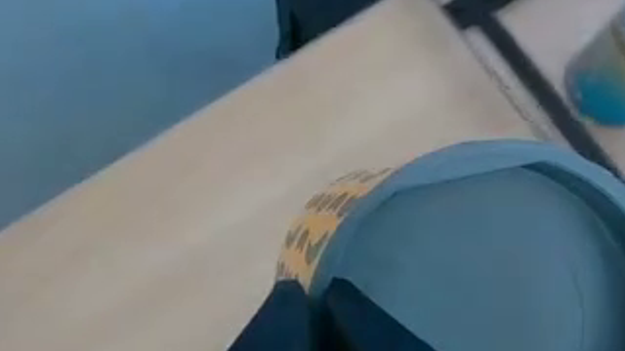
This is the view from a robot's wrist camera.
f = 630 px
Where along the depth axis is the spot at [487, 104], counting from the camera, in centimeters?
approximately 33.3 centimeters
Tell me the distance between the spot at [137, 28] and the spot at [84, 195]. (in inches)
approximately 47.9 inches
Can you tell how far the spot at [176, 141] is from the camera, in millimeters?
approximately 327 millimeters
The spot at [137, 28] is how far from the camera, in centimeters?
approximately 144.5 centimeters
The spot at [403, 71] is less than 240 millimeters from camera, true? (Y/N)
N
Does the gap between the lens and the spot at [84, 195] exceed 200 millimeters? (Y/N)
Y
